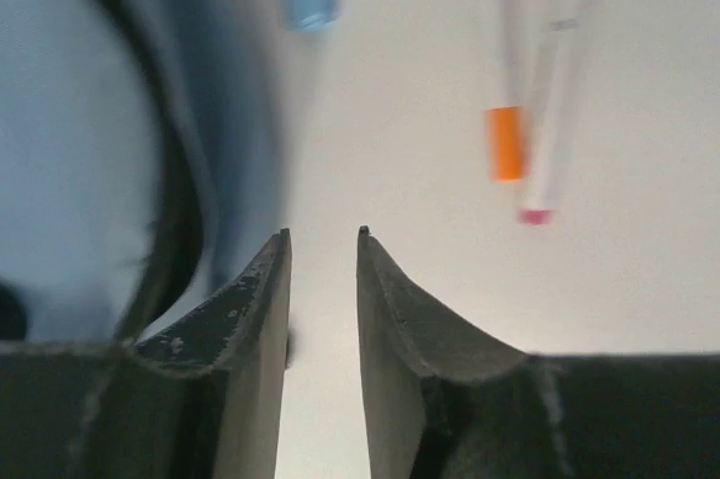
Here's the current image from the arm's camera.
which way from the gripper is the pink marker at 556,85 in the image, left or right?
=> right
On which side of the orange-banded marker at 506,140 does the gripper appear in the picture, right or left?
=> left
